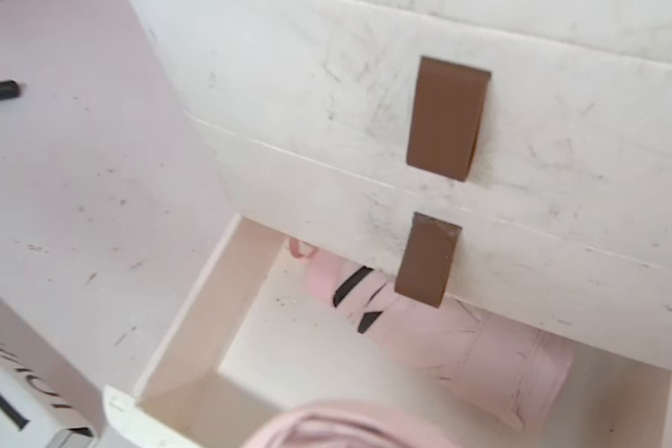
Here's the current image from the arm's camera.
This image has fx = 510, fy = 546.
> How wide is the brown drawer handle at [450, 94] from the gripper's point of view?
0.8 inches
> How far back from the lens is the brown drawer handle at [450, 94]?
5.9 inches
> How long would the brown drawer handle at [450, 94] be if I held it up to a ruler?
1.4 inches
